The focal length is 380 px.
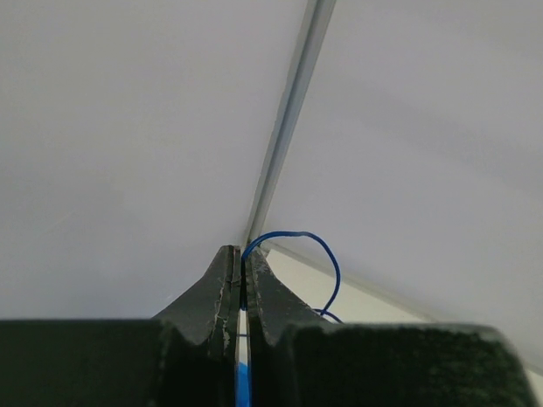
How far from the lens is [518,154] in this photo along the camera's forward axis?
0.54 metres

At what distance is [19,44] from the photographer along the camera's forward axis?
15.8 centimetres

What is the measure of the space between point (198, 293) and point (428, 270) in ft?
2.38

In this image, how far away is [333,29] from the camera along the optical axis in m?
0.52

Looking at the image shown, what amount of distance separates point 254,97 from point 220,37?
150 millimetres

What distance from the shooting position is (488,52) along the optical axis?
0.48 metres

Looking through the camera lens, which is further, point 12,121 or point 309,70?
point 309,70

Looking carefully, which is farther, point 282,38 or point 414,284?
point 414,284

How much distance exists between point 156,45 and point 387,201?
1.702 feet

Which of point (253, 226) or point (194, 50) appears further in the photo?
point (253, 226)

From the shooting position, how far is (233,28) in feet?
1.10

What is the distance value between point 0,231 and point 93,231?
82 millimetres

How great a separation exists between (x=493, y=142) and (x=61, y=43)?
0.55 m

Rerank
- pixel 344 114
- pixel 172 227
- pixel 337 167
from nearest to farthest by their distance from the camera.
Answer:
pixel 172 227, pixel 344 114, pixel 337 167

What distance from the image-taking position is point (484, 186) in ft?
1.93

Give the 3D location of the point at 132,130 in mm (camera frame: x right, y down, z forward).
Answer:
(-98, -52, 263)

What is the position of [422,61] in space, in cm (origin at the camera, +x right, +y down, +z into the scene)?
(19.8, -18.7, 51.2)

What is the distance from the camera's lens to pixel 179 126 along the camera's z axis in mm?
328

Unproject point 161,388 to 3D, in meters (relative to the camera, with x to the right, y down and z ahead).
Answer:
(-0.009, 0.015, 0.031)

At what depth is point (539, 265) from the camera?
0.64 meters

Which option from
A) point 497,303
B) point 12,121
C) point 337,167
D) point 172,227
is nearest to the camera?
point 12,121

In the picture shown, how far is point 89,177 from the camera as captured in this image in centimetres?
24.2

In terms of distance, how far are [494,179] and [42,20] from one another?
59.9cm
